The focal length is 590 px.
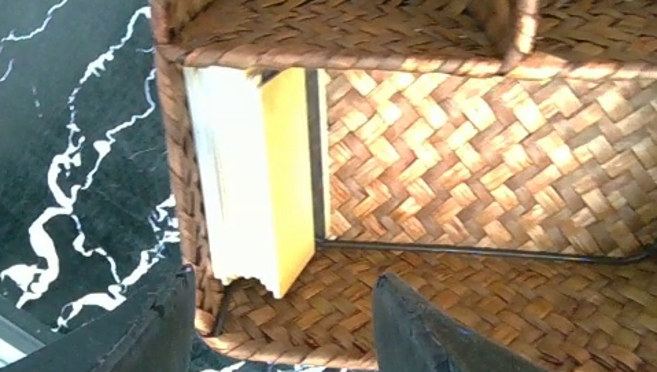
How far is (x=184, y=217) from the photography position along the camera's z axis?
0.617 ft

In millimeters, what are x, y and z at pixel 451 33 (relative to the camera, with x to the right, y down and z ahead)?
(38, -47, 188)

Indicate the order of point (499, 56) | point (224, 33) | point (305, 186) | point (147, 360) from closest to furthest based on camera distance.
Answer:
point (147, 360), point (499, 56), point (224, 33), point (305, 186)

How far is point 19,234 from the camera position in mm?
288

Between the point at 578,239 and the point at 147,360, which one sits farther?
the point at 578,239

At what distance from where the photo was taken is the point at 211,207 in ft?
0.677

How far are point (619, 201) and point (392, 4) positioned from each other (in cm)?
12.7

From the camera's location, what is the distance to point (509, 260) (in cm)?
26.5

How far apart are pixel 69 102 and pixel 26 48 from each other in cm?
2.7

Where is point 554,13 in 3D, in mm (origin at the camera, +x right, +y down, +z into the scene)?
(75, -57, 205)

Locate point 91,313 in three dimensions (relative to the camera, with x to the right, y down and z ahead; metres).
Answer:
(-0.129, 0.069, 0.310)

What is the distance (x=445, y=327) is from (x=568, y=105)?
0.161 m

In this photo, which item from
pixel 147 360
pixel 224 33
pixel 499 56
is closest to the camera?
pixel 147 360

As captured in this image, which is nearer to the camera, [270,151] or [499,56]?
[499,56]

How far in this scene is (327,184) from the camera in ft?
0.846

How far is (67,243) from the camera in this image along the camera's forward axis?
288 mm

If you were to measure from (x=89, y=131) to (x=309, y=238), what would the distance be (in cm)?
10.9

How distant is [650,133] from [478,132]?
0.216ft

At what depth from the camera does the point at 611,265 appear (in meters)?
0.261

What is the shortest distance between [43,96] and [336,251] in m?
0.146

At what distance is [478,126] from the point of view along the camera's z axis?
0.243m

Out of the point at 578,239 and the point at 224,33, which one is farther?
the point at 578,239

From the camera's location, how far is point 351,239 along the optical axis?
0.887 feet
